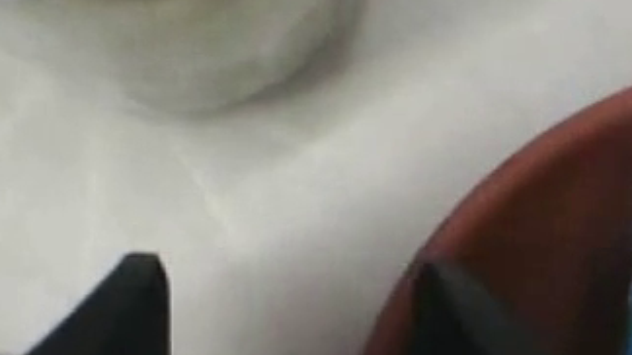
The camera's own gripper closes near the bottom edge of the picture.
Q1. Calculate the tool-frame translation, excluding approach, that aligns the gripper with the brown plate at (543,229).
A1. 1.5 inches to the right, 0.2 inches up

